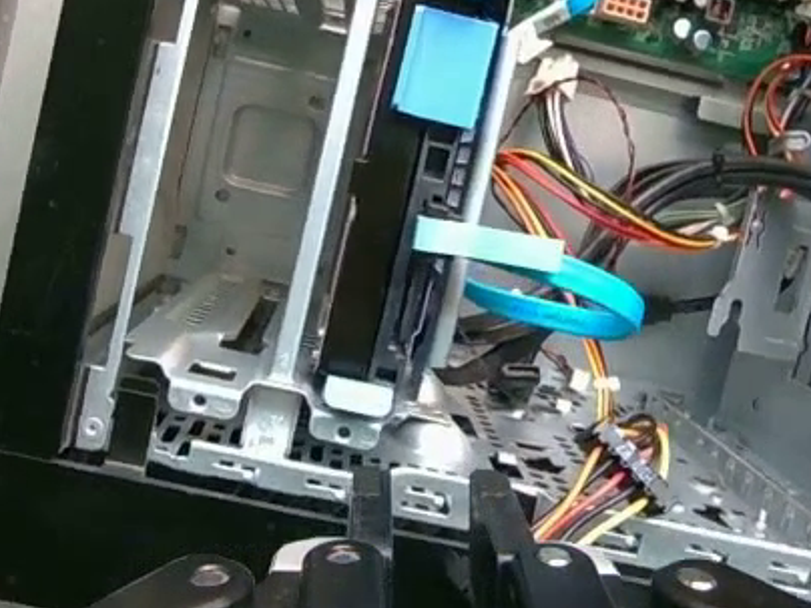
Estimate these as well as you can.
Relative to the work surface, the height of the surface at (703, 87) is 0 millimetres.
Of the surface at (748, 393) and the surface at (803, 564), the surface at (748, 393) is lower.
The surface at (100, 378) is 168 millimetres above the work surface.
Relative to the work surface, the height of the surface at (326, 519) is 173 millimetres.
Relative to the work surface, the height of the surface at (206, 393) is 158 millimetres.
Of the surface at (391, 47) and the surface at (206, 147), the surface at (391, 47) is higher.
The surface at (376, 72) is 150 millimetres above the work surface.
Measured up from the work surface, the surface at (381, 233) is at 152 millimetres.
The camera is 349 millimetres above the work surface.
